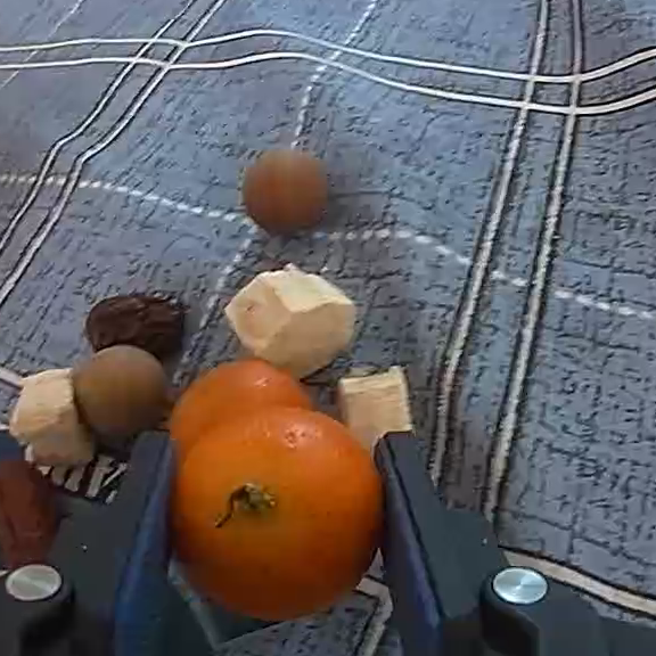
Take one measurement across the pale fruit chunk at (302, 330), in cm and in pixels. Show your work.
Actual size ~ 2.4 cm
Edges: (253, 280), (331, 359)
Apparent size = sqrt((331 - 253)**2 + (359 - 280)**2) = 111 px
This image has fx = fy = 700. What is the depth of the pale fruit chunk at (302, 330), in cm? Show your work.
Distance from the camera = focal length * actual size / apparent size = 700 * 2.4 / 111 = 15.1 cm
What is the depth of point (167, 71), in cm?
25.9
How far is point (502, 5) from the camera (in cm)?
23.8
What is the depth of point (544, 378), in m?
0.146
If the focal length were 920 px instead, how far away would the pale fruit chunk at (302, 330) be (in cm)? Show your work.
Distance from the camera = focal length * actual size / apparent size = 920 * 2.4 / 111 = 19.9 cm
